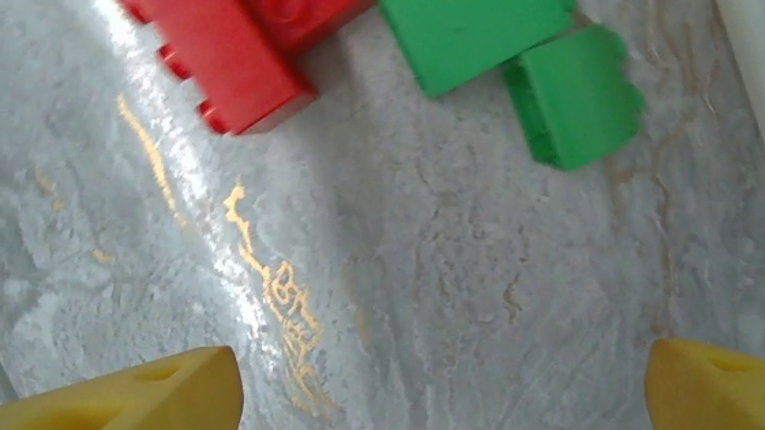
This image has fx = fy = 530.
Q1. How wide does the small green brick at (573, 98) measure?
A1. around 1.2 inches

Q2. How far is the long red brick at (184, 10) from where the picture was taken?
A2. around 4.7 inches

